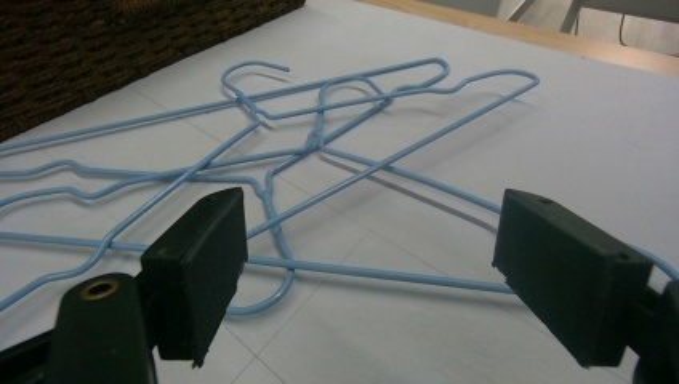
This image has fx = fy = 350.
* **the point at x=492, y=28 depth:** 43.9 cm
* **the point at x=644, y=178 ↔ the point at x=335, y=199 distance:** 20.3 cm
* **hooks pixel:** x=255, y=64
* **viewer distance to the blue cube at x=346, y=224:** Not in this picture
